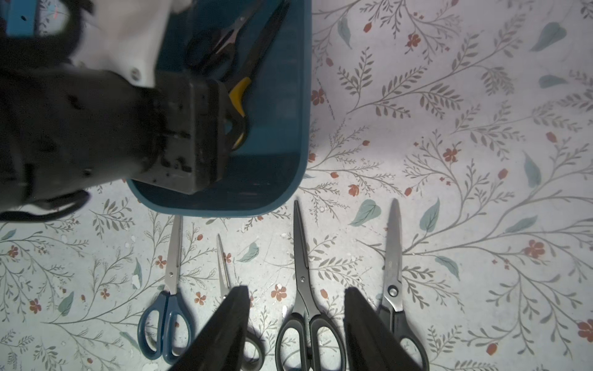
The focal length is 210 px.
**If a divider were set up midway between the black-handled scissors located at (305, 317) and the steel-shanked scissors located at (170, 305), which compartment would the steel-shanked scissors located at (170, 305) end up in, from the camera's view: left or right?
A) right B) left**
B

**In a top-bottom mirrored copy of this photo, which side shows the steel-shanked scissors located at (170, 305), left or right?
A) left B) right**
A

